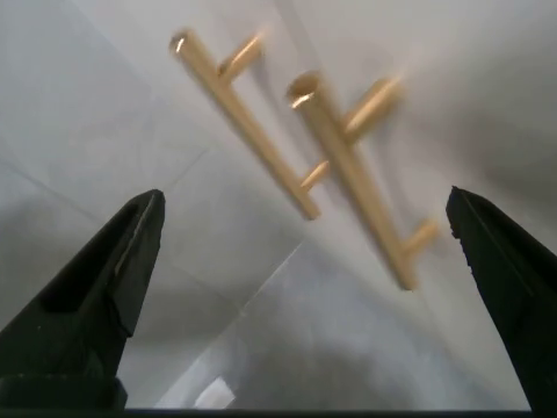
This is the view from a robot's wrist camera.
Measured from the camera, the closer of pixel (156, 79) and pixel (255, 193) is pixel (156, 79).
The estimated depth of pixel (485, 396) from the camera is 61.4 centimetres.
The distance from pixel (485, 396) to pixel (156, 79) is 73.1 centimetres.
